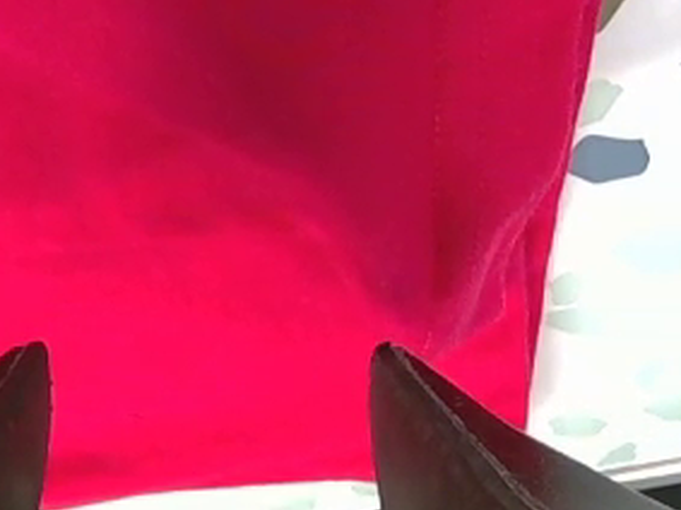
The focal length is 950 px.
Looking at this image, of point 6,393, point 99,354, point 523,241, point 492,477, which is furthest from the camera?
point 99,354

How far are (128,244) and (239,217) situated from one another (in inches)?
0.87

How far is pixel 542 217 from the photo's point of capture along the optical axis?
183mm

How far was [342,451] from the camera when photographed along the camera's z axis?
245 mm

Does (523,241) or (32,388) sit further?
(523,241)

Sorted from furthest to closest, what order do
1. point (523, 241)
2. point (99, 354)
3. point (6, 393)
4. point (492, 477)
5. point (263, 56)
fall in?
point (99, 354) → point (523, 241) → point (263, 56) → point (6, 393) → point (492, 477)

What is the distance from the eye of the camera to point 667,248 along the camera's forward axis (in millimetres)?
199

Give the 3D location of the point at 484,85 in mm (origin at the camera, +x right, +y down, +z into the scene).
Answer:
(22, -26, 151)

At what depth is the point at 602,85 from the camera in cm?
16.4

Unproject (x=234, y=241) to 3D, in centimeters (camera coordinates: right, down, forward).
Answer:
(-2.1, -0.3, 18.1)

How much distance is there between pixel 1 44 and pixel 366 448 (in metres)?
0.14

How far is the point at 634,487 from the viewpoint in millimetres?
282

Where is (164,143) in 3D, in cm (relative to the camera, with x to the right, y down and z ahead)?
(-3.1, -1.9, 16.2)

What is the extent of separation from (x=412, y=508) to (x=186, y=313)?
0.09 metres

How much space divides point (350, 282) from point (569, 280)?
0.156 feet

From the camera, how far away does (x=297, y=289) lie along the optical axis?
192 mm

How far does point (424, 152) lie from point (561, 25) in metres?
0.03

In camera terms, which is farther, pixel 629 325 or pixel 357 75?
pixel 629 325

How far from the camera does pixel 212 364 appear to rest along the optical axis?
0.21m

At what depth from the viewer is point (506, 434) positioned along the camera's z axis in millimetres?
108

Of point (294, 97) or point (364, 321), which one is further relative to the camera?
point (364, 321)

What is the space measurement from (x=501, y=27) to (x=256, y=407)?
120mm

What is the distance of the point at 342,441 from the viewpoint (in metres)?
0.24
